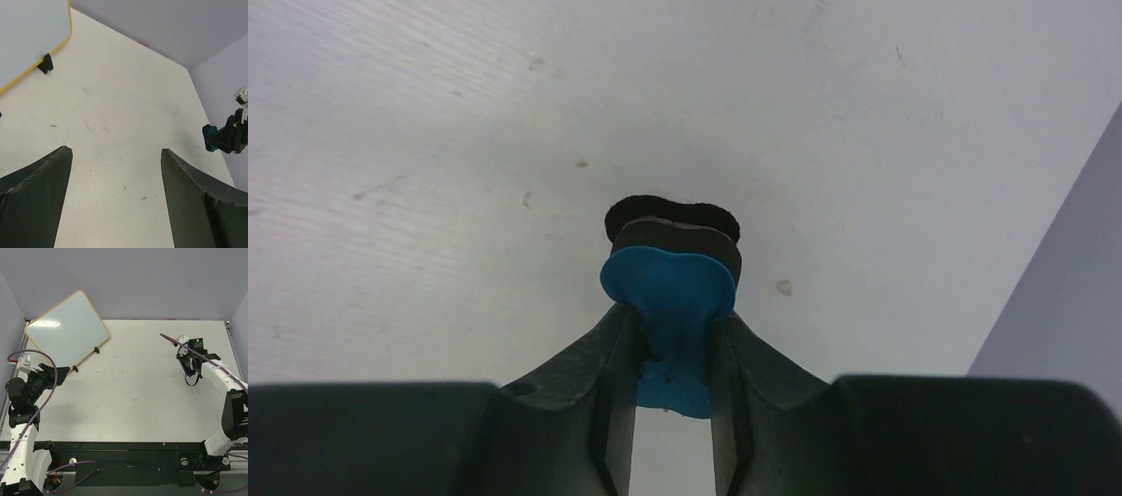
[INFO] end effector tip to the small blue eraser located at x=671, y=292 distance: 3cm
